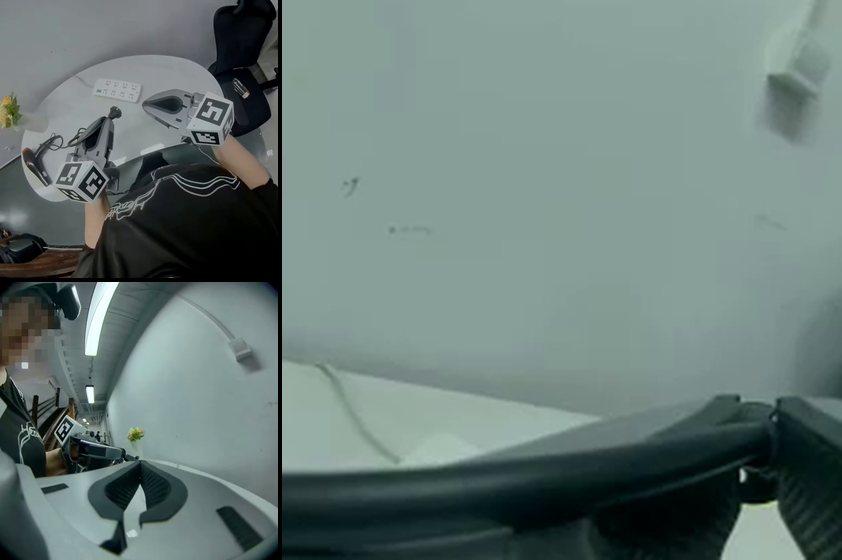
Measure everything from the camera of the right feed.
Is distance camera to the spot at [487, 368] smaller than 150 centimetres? yes
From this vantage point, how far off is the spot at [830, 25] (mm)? 497 millimetres
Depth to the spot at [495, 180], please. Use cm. 51.6 centimetres
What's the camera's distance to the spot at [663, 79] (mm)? 499 millimetres
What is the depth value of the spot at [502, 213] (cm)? 53.1 centimetres
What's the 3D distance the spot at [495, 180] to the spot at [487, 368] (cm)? 24.9 centimetres
